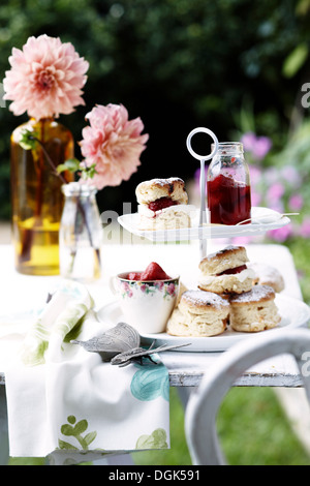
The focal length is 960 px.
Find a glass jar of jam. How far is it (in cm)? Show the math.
Pixel: (228, 185)
Opposite edges: (228, 142), (228, 223)
Span in pixels = 223 - 142 = 81 px
Actual span ≈ 9.0 cm
Distance from the camera = focal length · actual span / span in pixels = 960 · 9.0 / 81 = 106.7 cm
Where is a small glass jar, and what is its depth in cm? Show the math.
Pixel: (80, 234)
Opposite edges: (78, 182), (81, 280)
Span in pixels = √((81 - 78)² + (280 - 182)²) = 98 px
Actual span ≈ 13.5 cm
Distance from the camera = focal length · actual span / span in pixels = 960 · 13.5 / 98 = 132.2 cm
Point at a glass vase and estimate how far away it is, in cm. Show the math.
Pixel: (37, 196)
Opposite edges: (33, 273), (43, 120)
Span in pixels = √((43 - 33)² + (273 - 120)²) = 153 px
Actual span ≈ 21.5 cm
Distance from the camera = focal length · actual span / span in pixels = 960 · 21.5 / 153 = 134.9 cm
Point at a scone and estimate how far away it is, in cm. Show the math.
Pixel: (199, 314)
Opposite edges: (167, 324), (228, 307)
Span in pixels = √((228 - 167)² + (324 - 307)²) = 63 px
Actual span ≈ 6.5 cm
Distance from the camera = focal length · actual span / span in pixels = 960 · 6.5 / 63 = 99.0 cm
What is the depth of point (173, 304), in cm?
102.4
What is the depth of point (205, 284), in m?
1.018
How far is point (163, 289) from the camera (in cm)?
100.9
